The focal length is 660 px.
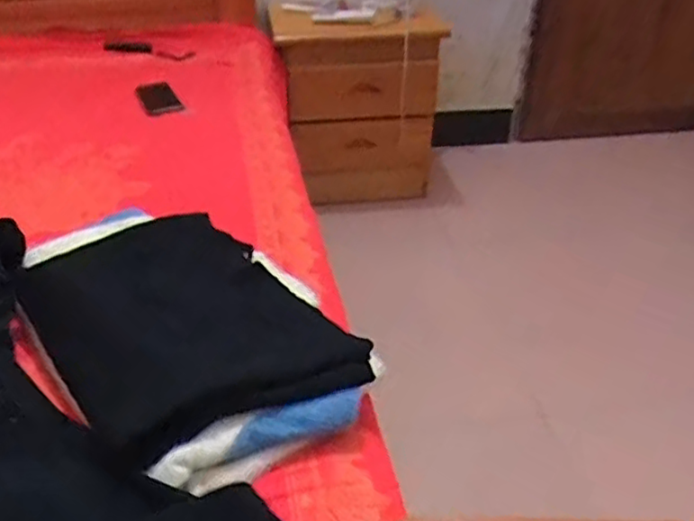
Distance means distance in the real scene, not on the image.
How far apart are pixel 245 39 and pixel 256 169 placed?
2.264 ft

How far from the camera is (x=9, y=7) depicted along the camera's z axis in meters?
1.61

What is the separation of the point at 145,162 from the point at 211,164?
0.386 feet

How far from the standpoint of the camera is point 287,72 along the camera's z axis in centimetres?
163.5

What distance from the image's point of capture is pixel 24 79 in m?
1.43

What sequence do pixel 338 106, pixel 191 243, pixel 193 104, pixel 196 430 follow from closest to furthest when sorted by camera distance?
pixel 196 430 → pixel 191 243 → pixel 193 104 → pixel 338 106

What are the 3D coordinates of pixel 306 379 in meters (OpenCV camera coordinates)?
(-0.039, 0.112, 0.626)

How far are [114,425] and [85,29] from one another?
1418 mm

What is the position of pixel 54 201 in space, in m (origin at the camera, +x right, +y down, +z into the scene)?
(-0.469, -0.094, 1.035)

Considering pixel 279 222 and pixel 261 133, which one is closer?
pixel 279 222

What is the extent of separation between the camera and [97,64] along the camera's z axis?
60.78 inches

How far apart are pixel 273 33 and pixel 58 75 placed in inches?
20.58

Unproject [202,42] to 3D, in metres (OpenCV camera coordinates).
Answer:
(-0.374, -0.565, 1.704)

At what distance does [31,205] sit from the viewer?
102.1 cm

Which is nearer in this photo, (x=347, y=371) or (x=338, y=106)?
(x=347, y=371)

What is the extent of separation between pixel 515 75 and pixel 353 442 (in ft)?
6.01

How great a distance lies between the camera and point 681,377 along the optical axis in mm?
1874

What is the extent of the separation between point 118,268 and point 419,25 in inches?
47.97

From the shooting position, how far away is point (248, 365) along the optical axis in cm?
62.0

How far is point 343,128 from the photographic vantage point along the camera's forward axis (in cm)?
172.5

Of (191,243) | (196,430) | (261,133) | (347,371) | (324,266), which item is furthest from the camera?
(261,133)

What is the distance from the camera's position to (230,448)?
56.9 centimetres

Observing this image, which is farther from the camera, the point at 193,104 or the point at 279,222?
the point at 193,104
